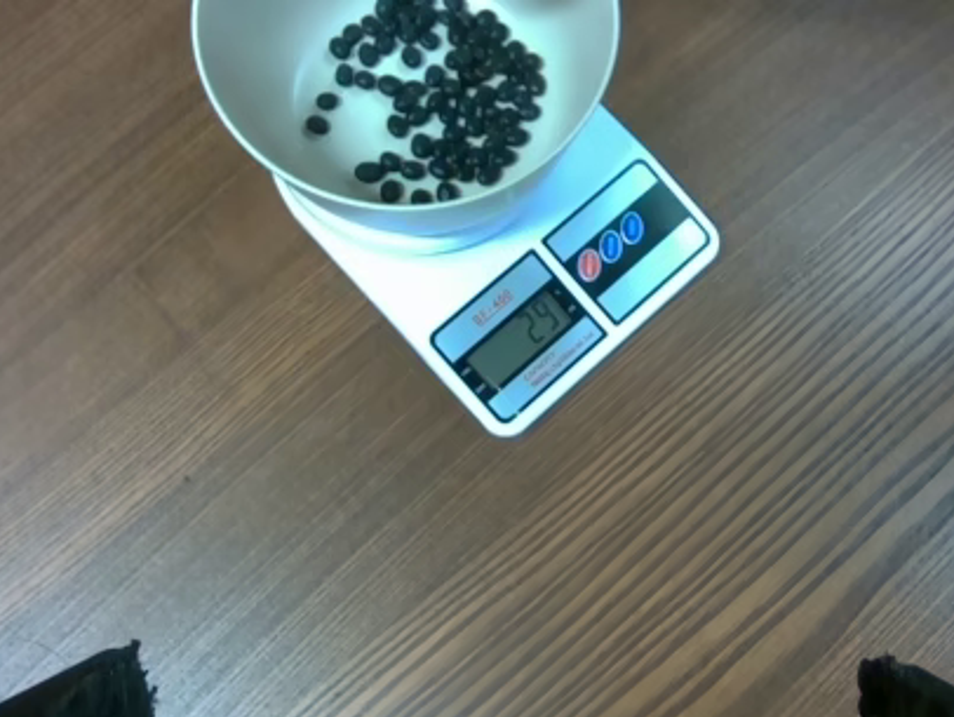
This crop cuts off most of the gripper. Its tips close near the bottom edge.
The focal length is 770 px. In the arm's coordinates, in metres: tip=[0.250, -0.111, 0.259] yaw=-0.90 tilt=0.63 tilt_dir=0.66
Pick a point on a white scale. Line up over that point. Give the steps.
White scale: at (515, 306)
Going straight down, the gripper lands at: (514, 592)
Offset right in the picture ≈ -0.001 m
Offset up in the picture ≈ 0.134 m
Picture right, in the arm's axes = (cos(yaw), sin(yaw)) = (cos(-0.90), sin(-0.90)) = (0.622, -0.783)
Picture up, in the arm's axes = (-sin(yaw), cos(yaw)) = (0.783, 0.622)
Move = offset right * picture right + offset up * picture up = -0.001 * (0.622, -0.783) + 0.134 * (0.783, 0.622) = (0.104, 0.084) m
Goal = tip + move = (0.250, -0.111) + (0.104, 0.084) = (0.354, -0.027) m
Length of the move = sqrt(0.104^2 + 0.084^2) = 0.134 m
Lined up before moving (within 0.02 m)? 0.134 >= 0.02, so no
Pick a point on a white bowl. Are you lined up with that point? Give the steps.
White bowl: at (266, 62)
Going straight down, the gripper lands at: (514, 592)
Offset right in the picture ≈ -0.113 m
Offset up in the picture ≈ 0.233 m
Picture right, in the arm's axes = (cos(yaw), sin(yaw)) = (cos(-0.90), sin(-0.90)) = (0.622, -0.783)
Picture up, in the arm's axes = (-sin(yaw), cos(yaw)) = (0.783, 0.622)
Move = offset right * picture right + offset up * picture up = -0.113 * (0.622, -0.783) + 0.233 * (0.783, 0.622) = (0.112, 0.233) m
Goal = tip + move = (0.250, -0.111) + (0.112, 0.233) = (0.362, 0.122) m
Length of the move = sqrt(0.112^2 + 0.233^2) = 0.259 m
Lined up (within 0.02 m)? 0.259 >= 0.02, so no
